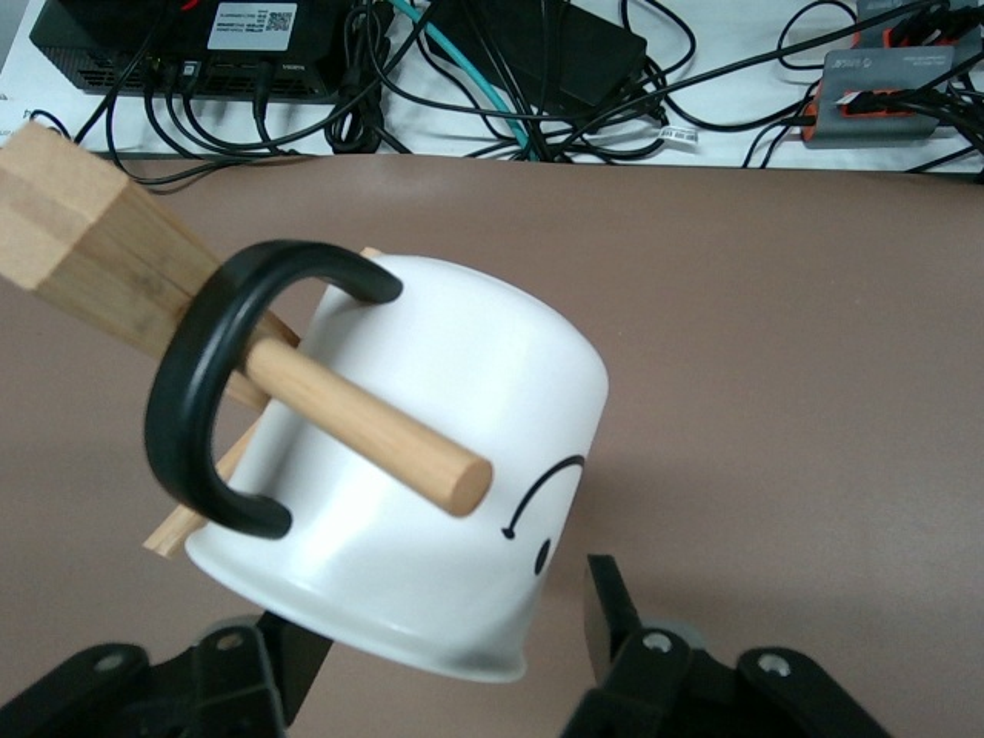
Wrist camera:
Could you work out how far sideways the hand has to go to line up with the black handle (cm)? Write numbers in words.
Four centimetres to the left

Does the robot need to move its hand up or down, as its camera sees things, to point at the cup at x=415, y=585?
Up

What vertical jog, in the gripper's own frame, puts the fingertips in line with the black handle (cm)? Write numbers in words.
Seven centimetres up

